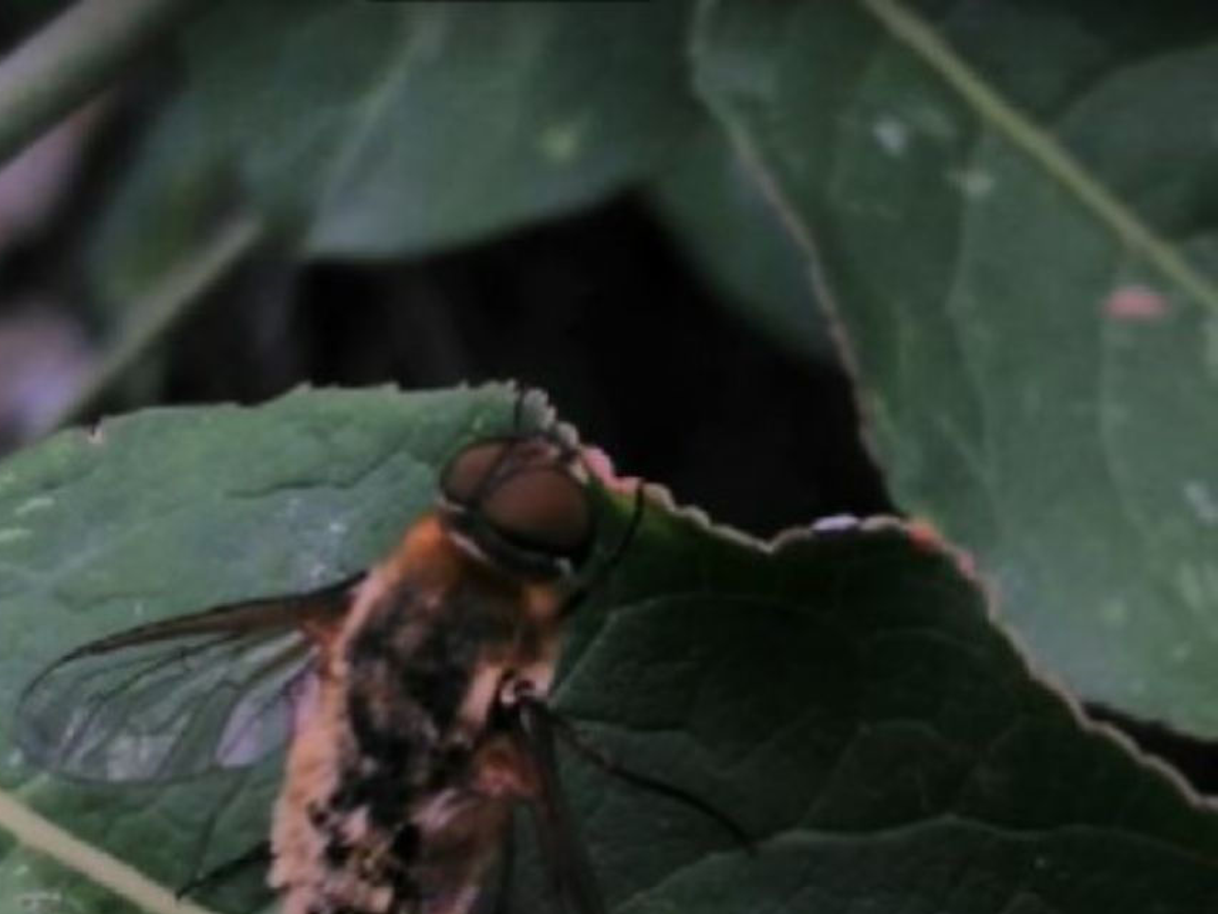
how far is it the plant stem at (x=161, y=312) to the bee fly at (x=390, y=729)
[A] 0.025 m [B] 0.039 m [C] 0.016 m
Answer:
B
